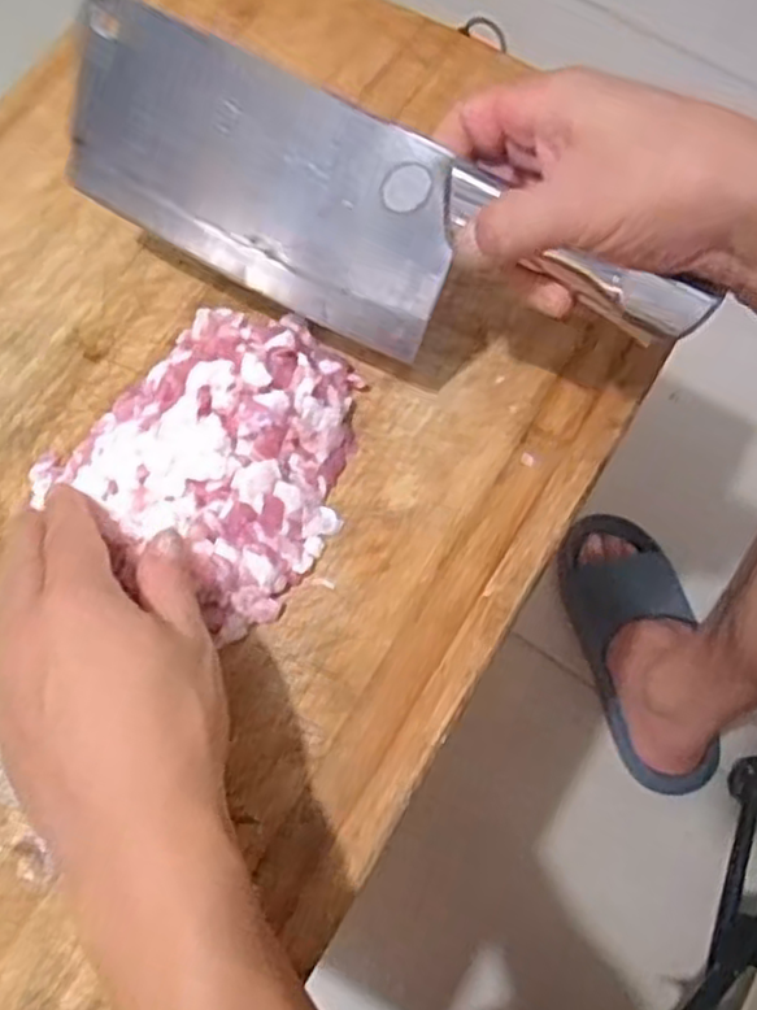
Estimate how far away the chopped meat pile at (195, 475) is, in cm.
40.0
